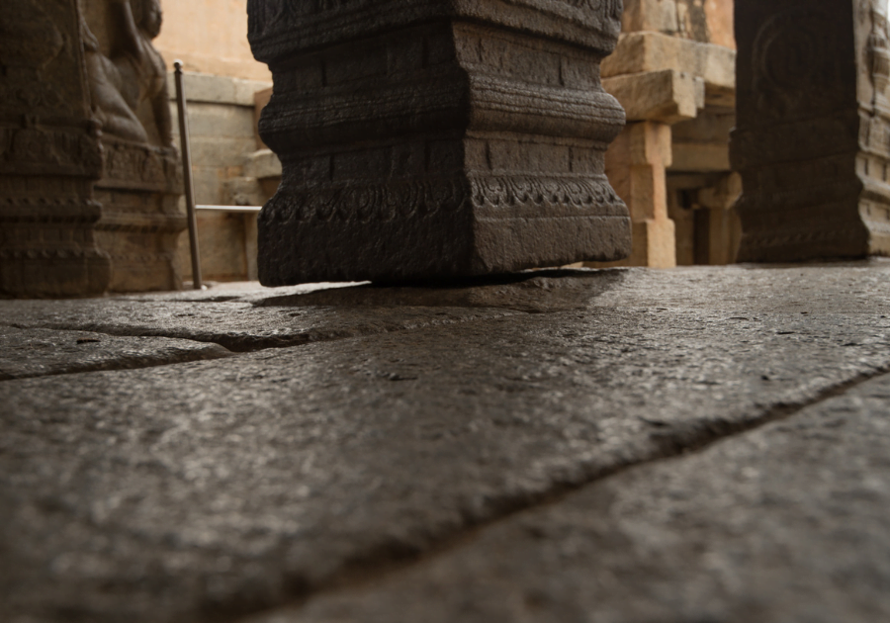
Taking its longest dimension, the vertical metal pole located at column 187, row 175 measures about 0.9 m.
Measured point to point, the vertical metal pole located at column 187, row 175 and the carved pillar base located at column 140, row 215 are 0.6 m apart.
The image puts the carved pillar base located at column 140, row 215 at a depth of 4.9 m.
